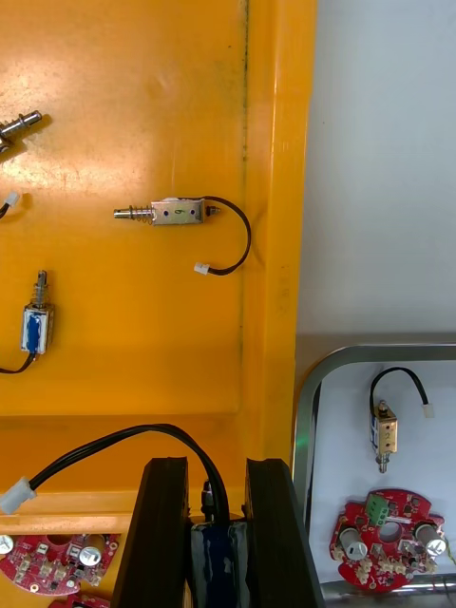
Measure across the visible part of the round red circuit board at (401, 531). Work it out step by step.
Physical span ≈ 8.7 cm
Edges: (339, 560), (436, 516)
Apparent span = √((436 − 339)² + (560 − 516)²) = 107 px
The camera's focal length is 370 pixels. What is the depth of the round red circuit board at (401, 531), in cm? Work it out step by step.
Distance from the camera = focal length × physical span / apparent span = 370 × 8.7 / 107 = 30.1 cm
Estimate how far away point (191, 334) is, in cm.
25.2
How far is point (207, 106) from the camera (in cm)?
21.3
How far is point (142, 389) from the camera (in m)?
0.262
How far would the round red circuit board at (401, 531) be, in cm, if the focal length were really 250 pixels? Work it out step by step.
Distance from the camera = focal length × physical span / apparent span = 250 × 8.7 / 107 = 20.3 cm
